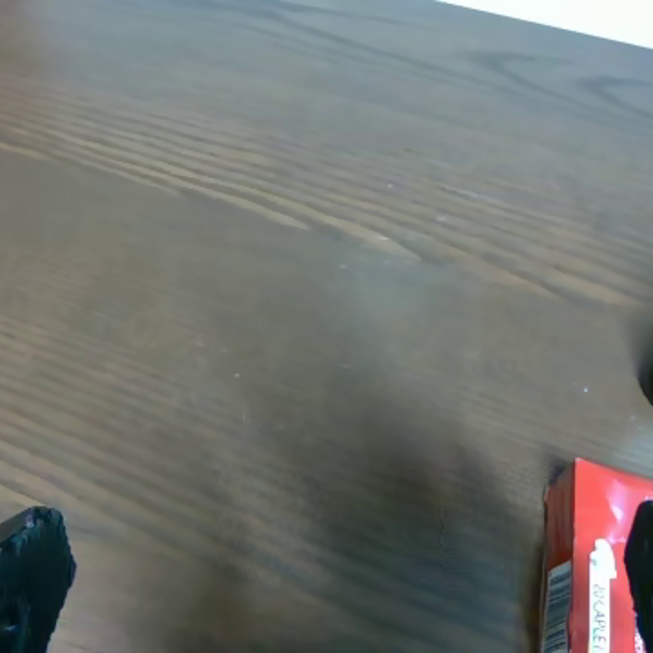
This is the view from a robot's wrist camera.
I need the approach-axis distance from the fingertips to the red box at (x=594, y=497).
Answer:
0.087 m
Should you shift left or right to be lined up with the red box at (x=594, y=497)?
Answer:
right
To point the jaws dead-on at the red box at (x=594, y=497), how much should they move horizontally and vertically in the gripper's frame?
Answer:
right 0.092 m, then down 0.072 m
